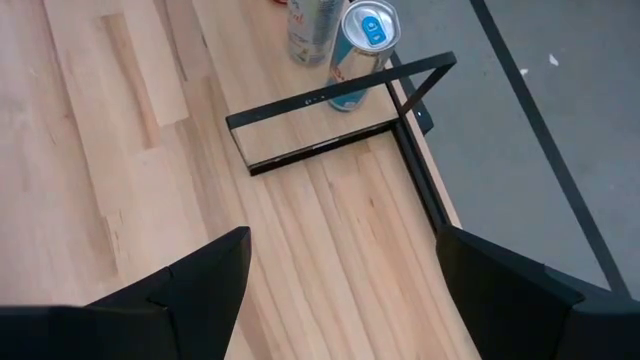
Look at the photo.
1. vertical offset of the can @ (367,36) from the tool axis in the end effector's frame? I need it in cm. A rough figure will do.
Up: 7 centimetres
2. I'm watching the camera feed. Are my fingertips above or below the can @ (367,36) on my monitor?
Below
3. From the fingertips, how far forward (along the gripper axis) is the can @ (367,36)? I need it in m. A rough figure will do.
Approx. 0.20 metres
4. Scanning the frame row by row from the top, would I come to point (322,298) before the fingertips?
No
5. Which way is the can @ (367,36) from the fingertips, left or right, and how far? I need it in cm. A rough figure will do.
Right: 3 centimetres
